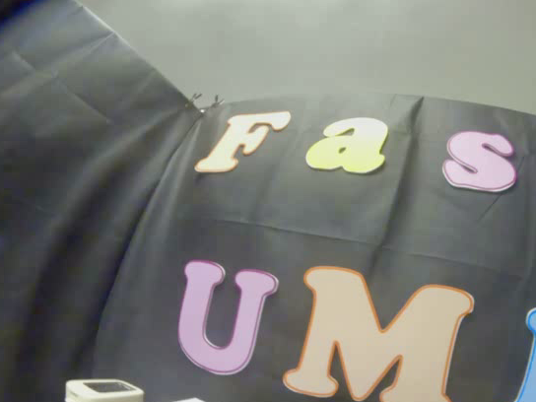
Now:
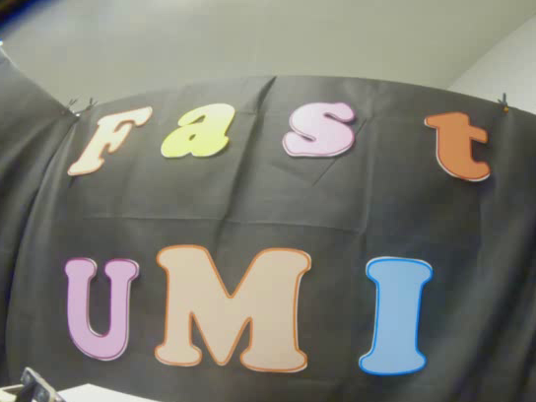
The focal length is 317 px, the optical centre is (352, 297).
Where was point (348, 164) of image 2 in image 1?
[511, 202]
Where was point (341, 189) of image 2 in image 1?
[505, 229]
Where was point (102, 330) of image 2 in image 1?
[221, 342]
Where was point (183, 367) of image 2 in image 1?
[314, 397]
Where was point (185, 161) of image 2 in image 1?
[336, 175]
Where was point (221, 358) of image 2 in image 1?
[359, 393]
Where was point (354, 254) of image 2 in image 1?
[516, 301]
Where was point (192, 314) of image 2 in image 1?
[336, 343]
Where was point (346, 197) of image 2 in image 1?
[511, 237]
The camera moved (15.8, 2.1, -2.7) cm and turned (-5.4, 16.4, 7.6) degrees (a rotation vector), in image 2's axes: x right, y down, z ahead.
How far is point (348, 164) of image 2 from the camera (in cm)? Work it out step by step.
In image 1: (511, 202)
Lens distortion: too large to triangulate
Depth by eye ≈ 75.5 cm
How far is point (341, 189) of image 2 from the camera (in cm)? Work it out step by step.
In image 1: (505, 229)
Lens distortion: too large to triangulate
Depth by eye ≈ 74.5 cm
